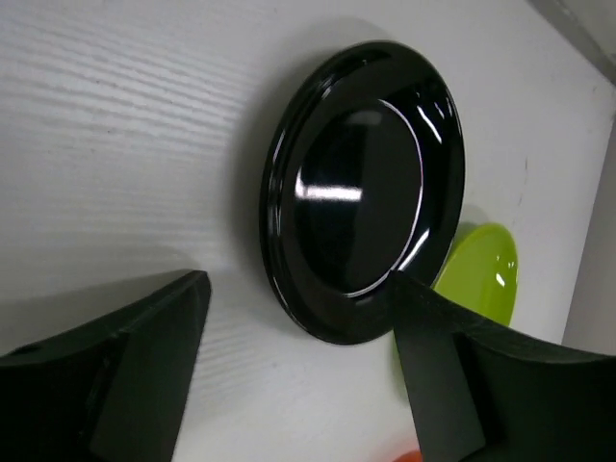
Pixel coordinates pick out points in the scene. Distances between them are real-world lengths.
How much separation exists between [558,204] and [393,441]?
1.032 ft

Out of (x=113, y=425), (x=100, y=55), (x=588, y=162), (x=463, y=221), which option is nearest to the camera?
(x=113, y=425)

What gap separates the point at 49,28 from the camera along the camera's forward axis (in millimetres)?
98

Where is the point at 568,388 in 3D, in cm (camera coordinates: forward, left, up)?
(4.7, -3.3, -1.9)

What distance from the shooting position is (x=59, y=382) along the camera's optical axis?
0.203 ft

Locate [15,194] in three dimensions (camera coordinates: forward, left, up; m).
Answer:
(0.100, 0.079, 0.011)

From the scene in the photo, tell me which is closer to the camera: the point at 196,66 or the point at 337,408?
the point at 196,66

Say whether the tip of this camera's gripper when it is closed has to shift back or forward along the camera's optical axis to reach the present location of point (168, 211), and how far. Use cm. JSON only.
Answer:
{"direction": "back", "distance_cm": 2.1}

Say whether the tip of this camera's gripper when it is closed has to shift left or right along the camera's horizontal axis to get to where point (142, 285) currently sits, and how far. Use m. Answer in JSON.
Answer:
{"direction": "left", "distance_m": 0.051}

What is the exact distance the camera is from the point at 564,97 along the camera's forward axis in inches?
14.05

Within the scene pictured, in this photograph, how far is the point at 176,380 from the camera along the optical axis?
0.114 meters

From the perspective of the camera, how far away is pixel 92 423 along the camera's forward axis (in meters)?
0.072

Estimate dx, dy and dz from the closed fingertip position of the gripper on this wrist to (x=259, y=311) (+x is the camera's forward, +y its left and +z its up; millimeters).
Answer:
(14, 16, -16)

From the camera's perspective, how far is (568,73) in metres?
0.350

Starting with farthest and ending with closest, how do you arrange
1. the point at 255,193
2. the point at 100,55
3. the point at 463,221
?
the point at 463,221
the point at 255,193
the point at 100,55

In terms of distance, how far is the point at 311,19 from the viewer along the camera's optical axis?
15.1 centimetres

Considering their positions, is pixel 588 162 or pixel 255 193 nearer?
pixel 255 193

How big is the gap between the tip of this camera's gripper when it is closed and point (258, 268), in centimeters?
1.9

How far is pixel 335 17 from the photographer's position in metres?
0.159

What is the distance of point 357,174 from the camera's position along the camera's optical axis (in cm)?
17.7

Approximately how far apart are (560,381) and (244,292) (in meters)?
0.125

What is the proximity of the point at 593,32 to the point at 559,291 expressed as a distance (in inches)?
11.93

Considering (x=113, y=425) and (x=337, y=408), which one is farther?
(x=337, y=408)

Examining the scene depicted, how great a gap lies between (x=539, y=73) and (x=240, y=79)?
285 millimetres

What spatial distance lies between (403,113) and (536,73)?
0.191 metres

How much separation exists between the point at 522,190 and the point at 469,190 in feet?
0.332

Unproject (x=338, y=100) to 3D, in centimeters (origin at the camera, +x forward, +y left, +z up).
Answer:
(15.6, -1.1, 5.7)
